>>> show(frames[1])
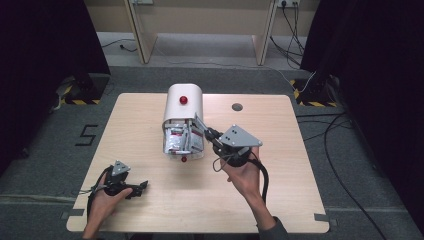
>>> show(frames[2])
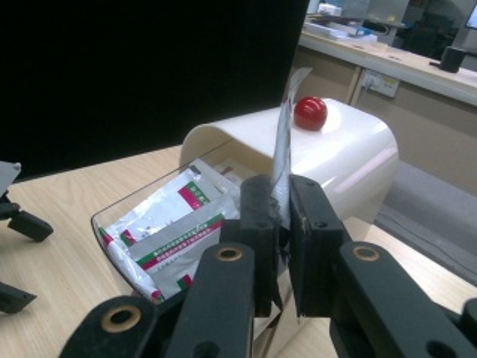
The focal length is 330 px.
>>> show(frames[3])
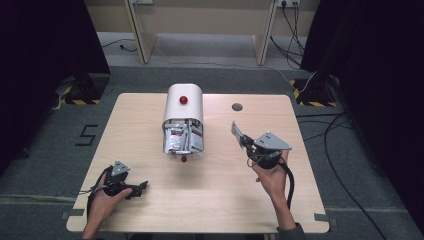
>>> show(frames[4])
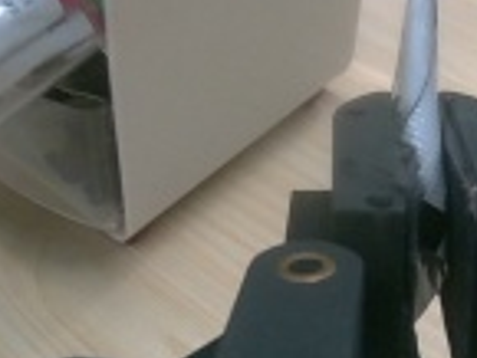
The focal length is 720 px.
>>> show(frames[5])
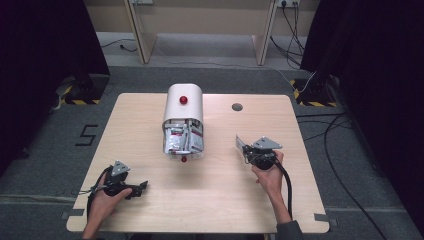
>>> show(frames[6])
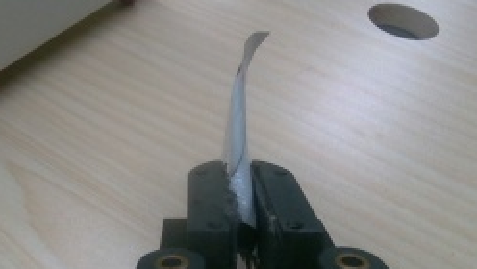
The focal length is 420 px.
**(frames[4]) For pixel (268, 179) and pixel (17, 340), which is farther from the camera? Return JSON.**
{"value": "pixel (268, 179)"}

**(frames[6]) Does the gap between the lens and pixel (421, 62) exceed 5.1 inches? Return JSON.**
{"value": true}

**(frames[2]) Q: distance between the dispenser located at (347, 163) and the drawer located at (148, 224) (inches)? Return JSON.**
{"value_in": 5.7}

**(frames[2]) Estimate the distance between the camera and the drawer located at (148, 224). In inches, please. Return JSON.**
{"value_in": 8.9}

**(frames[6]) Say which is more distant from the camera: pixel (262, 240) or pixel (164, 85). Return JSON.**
{"value": "pixel (164, 85)"}

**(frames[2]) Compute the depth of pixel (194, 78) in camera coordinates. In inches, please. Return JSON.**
{"value_in": 43.3}

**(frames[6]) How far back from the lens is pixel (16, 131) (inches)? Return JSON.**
{"value_in": 7.6}

